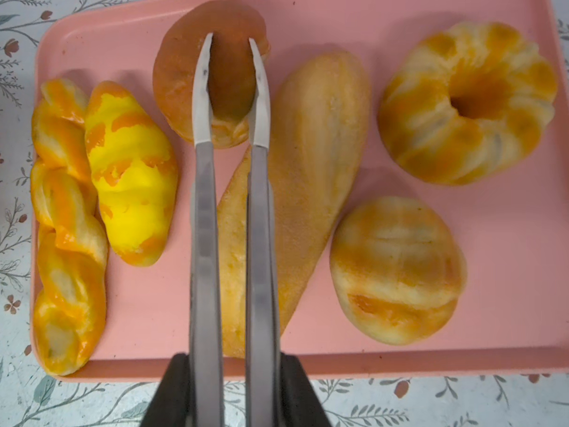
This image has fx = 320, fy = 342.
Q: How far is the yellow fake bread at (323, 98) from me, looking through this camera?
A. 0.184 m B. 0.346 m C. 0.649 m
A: A. 0.184 m
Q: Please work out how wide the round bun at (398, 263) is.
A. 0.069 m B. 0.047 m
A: A. 0.069 m
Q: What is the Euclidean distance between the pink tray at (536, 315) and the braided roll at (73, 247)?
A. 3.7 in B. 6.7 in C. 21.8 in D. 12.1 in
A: D. 12.1 in
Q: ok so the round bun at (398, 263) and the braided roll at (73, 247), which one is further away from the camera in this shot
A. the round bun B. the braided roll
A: B. the braided roll
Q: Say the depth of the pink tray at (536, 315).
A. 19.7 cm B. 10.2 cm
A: A. 19.7 cm
